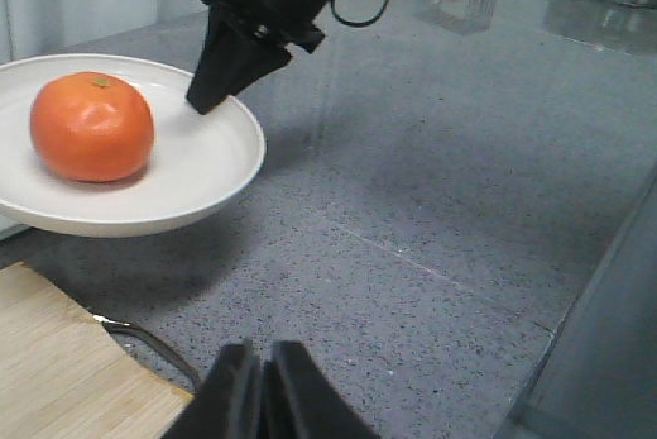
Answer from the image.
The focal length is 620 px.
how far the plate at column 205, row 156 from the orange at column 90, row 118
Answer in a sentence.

Between the plate at column 205, row 156 and the orange at column 90, row 118, the distance is 9.0 centimetres.

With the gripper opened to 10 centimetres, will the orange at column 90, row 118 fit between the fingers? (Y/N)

Y

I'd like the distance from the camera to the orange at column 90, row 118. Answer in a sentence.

The orange at column 90, row 118 is at a depth of 37.3 centimetres.

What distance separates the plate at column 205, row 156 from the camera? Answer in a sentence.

Measured from the camera, the plate at column 205, row 156 is 43.6 centimetres away.

